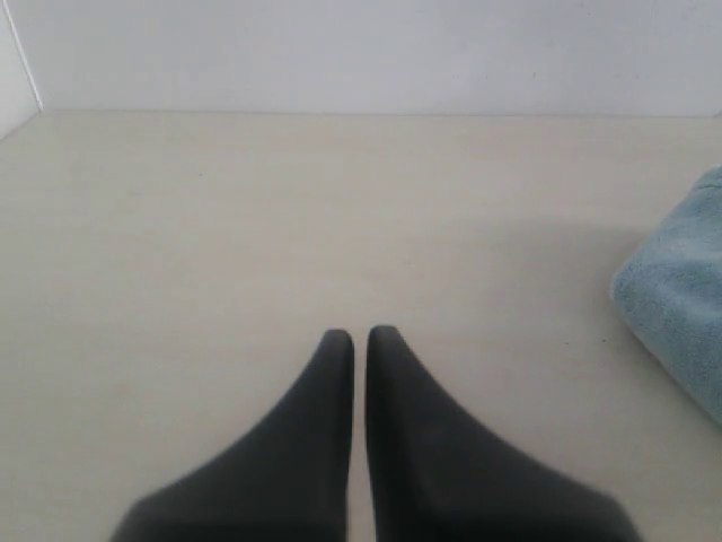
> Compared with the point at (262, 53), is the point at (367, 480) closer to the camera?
yes
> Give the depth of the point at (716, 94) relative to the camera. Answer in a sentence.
I'd estimate 63.0 cm.
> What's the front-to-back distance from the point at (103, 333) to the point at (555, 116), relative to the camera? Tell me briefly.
28.5 cm more distance.
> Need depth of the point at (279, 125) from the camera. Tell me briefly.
66.3 cm from the camera.
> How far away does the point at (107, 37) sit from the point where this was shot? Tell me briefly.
65.0 cm or so.
